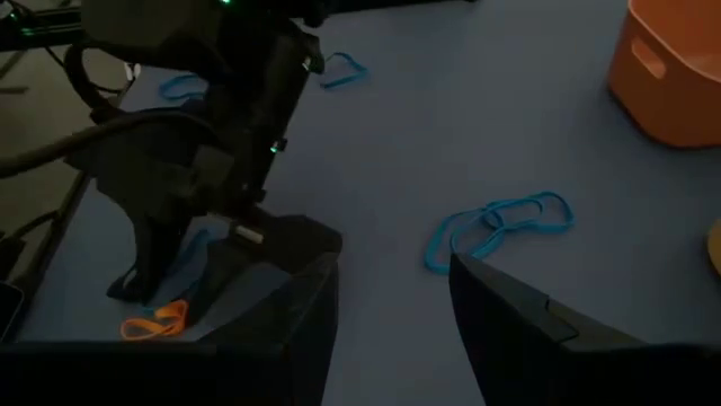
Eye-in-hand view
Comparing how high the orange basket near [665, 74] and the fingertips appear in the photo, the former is higher.
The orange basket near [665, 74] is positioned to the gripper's right.
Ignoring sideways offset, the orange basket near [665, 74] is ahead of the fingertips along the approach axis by 0.216 meters.
